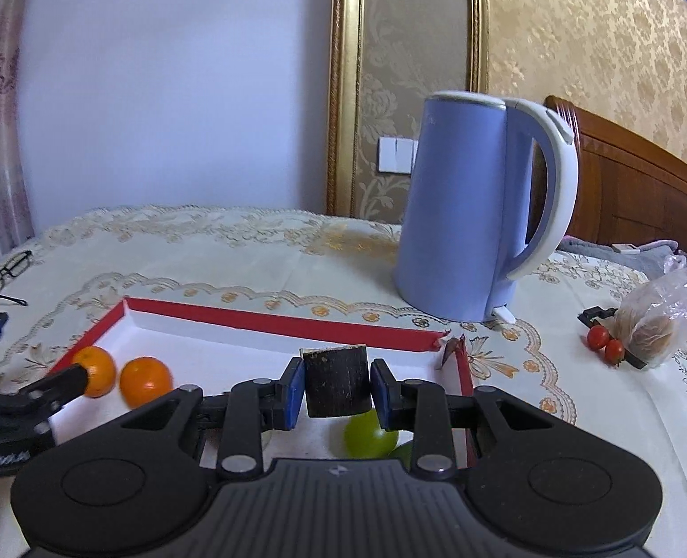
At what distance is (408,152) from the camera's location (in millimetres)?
809

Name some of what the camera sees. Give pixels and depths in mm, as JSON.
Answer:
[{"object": "green fruit", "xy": [370, 435], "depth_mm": 183}, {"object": "dark block", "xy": [337, 379], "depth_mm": 124}]

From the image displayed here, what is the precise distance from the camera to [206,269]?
422 mm

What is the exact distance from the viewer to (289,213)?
2.095 ft

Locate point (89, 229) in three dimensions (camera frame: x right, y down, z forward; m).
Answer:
(-0.547, -0.110, 0.560)

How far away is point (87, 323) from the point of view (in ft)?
0.971

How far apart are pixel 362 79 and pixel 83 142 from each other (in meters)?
0.936

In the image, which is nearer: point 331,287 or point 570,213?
point 570,213

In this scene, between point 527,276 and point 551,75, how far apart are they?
0.781 meters

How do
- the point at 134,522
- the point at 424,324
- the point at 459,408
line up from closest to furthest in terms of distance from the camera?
1. the point at 134,522
2. the point at 459,408
3. the point at 424,324

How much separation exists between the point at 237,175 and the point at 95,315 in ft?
2.281

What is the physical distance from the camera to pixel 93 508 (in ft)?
0.110

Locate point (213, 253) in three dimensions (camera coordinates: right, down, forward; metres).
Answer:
(-0.192, -0.038, 0.465)

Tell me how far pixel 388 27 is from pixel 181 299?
31.11 inches

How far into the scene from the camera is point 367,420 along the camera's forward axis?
18.9cm

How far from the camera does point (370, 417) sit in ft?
0.626

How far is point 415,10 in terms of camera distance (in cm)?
63.9

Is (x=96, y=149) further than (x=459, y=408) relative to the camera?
Yes
